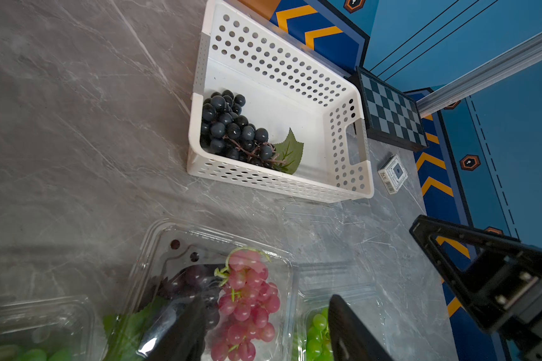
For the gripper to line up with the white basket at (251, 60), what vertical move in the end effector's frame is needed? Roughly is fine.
Up: 0.10 meters.
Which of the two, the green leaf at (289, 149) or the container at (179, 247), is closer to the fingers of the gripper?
The container.
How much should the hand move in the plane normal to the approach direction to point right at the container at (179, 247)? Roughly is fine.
Left: 0.08 meters, down: 0.04 meters.
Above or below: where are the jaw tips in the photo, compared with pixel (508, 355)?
Above.
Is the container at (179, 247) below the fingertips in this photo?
No.
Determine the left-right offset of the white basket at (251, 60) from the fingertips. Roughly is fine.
Left: 0.03 meters.
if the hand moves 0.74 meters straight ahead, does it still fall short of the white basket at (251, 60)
No.
